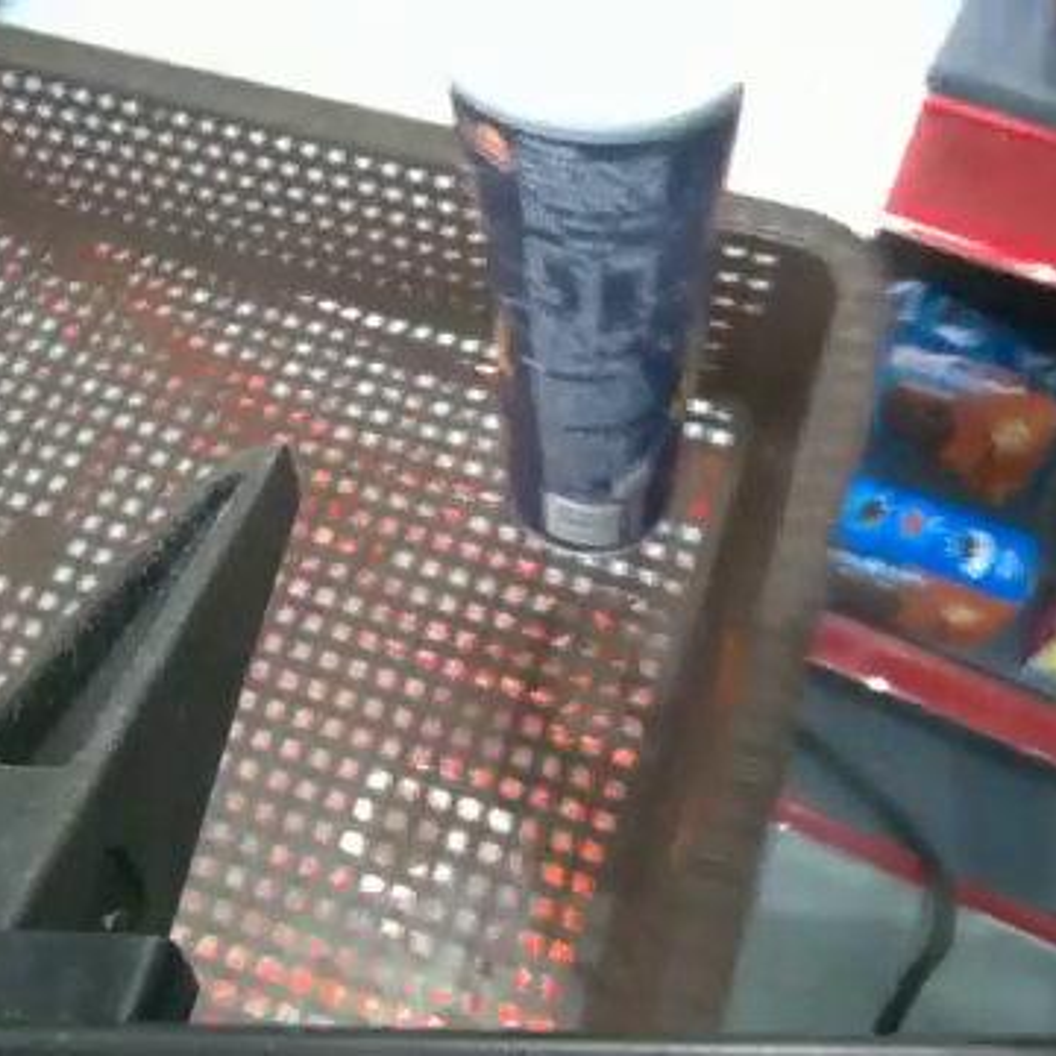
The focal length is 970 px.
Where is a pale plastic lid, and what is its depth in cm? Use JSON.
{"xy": [596, 68], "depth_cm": 17.5}
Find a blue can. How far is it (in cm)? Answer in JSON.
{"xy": [596, 189], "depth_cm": 18.6}
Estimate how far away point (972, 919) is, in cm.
104.4
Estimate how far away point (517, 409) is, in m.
0.27
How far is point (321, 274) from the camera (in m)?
0.40
